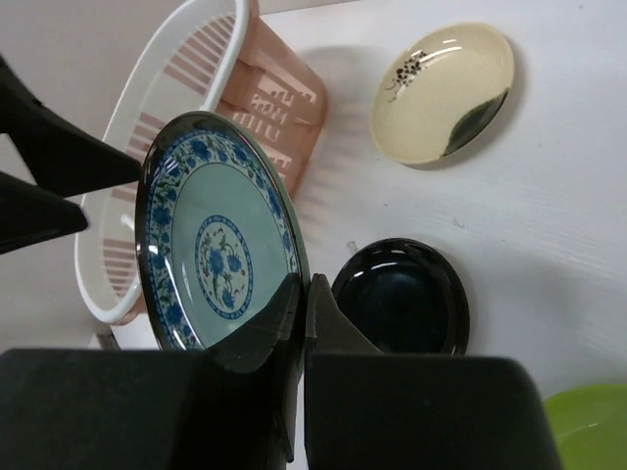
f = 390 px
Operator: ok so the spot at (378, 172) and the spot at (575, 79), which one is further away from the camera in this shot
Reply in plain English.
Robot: The spot at (378, 172) is the farther one.
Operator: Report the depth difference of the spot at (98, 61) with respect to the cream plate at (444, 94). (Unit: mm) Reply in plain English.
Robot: It's 295 millimetres deeper.
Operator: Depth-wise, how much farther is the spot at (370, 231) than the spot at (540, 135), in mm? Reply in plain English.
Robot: 94 millimetres, approximately.
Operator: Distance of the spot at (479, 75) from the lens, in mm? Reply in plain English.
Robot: Approximately 367 millimetres.
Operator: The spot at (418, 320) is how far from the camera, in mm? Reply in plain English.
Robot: 333 millimetres, roughly.
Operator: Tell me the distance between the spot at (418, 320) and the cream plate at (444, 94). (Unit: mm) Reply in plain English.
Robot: I get 228 millimetres.
